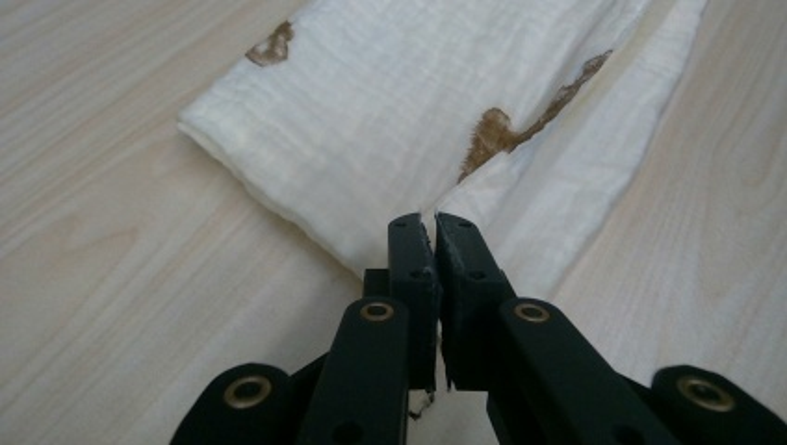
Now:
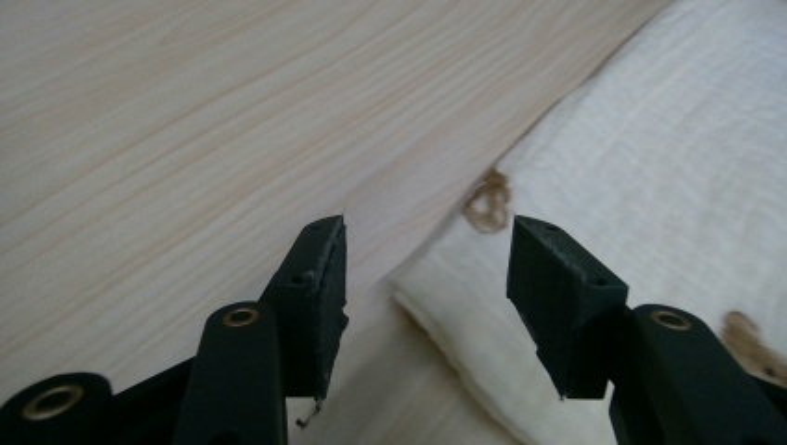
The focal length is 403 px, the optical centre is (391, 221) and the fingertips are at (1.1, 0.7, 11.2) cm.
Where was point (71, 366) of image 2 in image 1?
out of view
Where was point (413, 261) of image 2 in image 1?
[195, 96]
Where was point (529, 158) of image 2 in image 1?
[315, 6]
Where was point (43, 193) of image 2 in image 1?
out of view
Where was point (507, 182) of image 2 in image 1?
[291, 25]
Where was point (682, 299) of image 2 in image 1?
[447, 105]
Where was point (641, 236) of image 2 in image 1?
[418, 61]
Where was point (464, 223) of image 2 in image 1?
[246, 62]
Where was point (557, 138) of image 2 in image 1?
out of view
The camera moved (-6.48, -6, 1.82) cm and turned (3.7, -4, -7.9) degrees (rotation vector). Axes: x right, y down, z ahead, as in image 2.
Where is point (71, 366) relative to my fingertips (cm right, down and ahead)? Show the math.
Same point in image 1: out of view, so can't triangulate
Depth ≈ 12.6 cm
Right of the camera = (x - centre x) × depth / focal length = (71 - 391) × 12.6 / 403 = -10.0 cm
Down from the camera = (y - centre y) × depth / focal length = (366 - 221) × 12.6 / 403 = 4.5 cm
Offset = (right, down, depth) - fingertips = (-10.0, 4.5, 12.6) - (1.1, 0.7, 11.2) = (-11.1, 3.8, 1.4) cm
Between the fingers? no
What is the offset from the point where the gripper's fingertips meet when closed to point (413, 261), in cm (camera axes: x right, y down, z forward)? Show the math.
Same point in image 1: (195, 96)
Lens distortion: small
Corrected for the turn = (195, 96) rotated by (-3.7, 4, 7.9) degrees = (248, 105)
Shift in x = 248 - 413 = -165 px
Pixels from centre = 248 - 391 = -143 px
Depth = (focal length × move right - pixels from centre × move ahead) / shift = (403 × (-6.48) - (-143) × 1.82) / (-165) = (-2611.44 - (-260.26)) / (-165) = -2351.18 / (-165) = 14.2 cm
Right of the camera = (x - centre x) × depth / focal length = (413 - 391) × 14.2 / 403 = 0.8 cm
Down from the camera = (y - centre y) × depth / focal length = (261 - 221) × 14.2 / 403 = 1.4 cm
Offset = (right, down, depth) - fingertips = (0.8, 1.4, 14.2) - (1.1, 0.7, 11.2) = (-0.3, 0.7, 3.0) cm
Between the fingers? no
